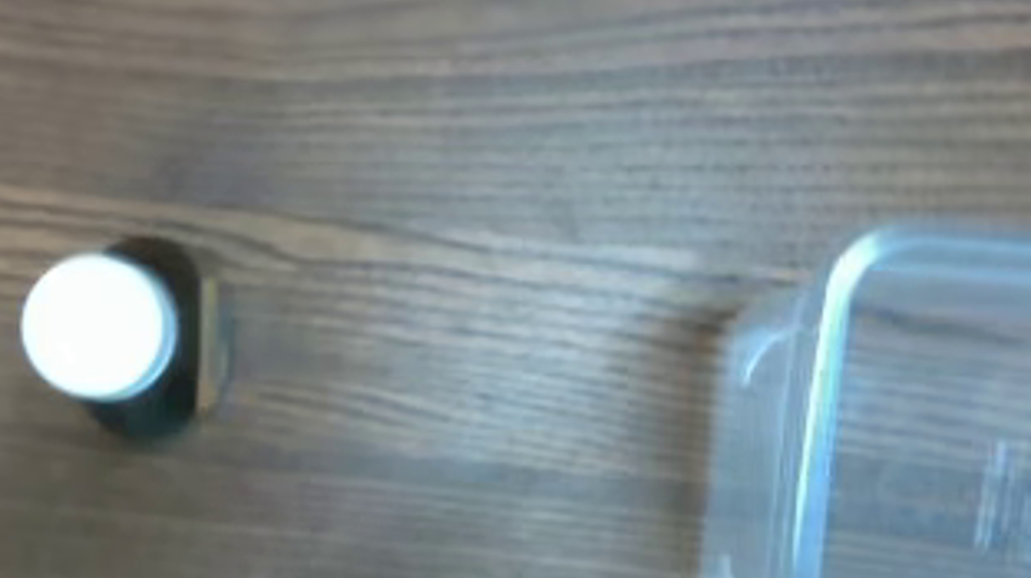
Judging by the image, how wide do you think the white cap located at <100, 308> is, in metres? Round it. 0.03 metres
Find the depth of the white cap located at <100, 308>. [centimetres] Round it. 22 centimetres
